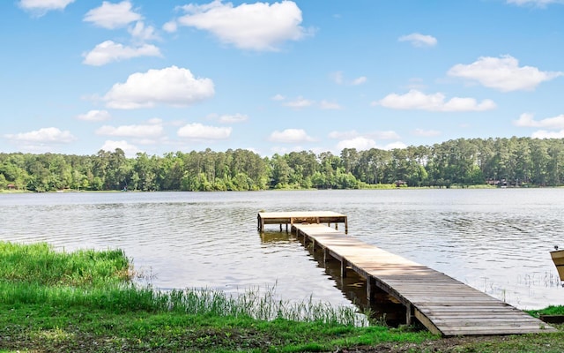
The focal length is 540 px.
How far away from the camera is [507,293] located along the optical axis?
44.6 ft

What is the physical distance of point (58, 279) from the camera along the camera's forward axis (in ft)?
48.0

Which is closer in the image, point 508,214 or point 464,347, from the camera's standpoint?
point 464,347

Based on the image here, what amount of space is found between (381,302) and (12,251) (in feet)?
40.5

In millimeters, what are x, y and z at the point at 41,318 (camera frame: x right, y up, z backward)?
(-4039, -2379, -9102)

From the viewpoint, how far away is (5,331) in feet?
26.9

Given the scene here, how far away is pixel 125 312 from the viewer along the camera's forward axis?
399 inches

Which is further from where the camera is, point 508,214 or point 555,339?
point 508,214

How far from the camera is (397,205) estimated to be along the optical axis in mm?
59500

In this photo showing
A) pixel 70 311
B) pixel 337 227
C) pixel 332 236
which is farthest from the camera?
pixel 337 227

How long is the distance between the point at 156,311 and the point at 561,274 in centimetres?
746

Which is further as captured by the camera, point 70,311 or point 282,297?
point 282,297

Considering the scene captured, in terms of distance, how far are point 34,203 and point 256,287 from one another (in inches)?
2645

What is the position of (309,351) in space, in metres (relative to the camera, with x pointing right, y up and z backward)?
(0.36, -2.29, -7.10)

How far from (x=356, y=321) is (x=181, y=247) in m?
14.5

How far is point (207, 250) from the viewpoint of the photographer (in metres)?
22.9

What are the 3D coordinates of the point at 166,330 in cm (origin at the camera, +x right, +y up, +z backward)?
(-177, -237, -835)

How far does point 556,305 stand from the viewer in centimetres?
1134

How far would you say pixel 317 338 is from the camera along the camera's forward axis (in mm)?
8023

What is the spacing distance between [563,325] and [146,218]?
121 feet

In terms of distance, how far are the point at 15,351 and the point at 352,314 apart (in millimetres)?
5932

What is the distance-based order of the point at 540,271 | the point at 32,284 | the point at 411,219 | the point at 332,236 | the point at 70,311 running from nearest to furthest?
the point at 70,311 → the point at 32,284 → the point at 540,271 → the point at 332,236 → the point at 411,219

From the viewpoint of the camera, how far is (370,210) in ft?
165
